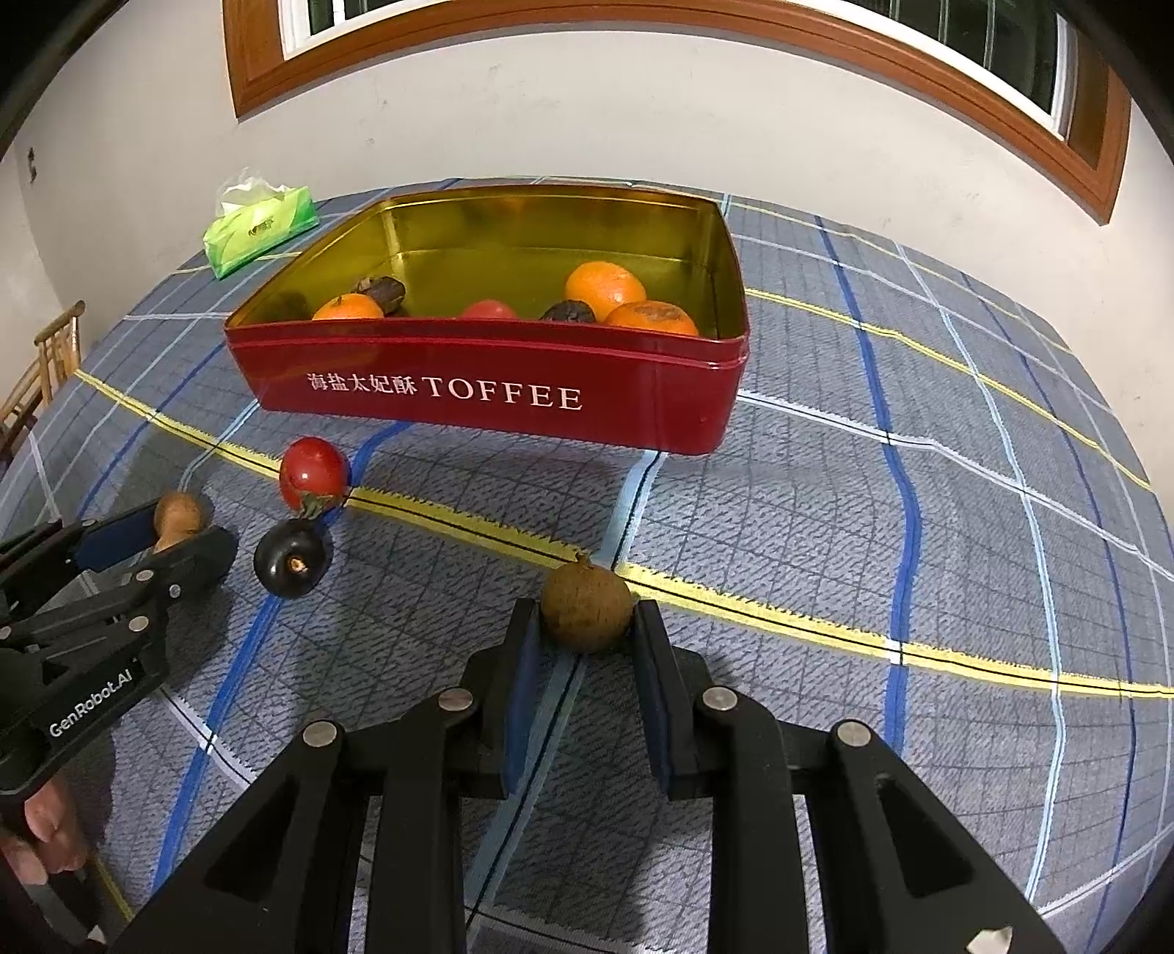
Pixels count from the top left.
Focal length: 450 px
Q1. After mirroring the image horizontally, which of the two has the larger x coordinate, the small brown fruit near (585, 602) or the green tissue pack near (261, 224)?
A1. The green tissue pack.

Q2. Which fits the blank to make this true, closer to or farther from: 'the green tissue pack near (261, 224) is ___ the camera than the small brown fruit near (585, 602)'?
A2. Farther from.

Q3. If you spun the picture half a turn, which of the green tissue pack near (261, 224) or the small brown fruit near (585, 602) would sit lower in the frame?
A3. The green tissue pack.

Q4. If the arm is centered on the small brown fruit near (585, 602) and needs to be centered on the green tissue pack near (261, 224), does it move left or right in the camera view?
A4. Left.

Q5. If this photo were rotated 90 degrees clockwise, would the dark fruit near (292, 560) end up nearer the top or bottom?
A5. Top.

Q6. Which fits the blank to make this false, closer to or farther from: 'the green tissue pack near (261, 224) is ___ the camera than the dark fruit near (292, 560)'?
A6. Closer to.

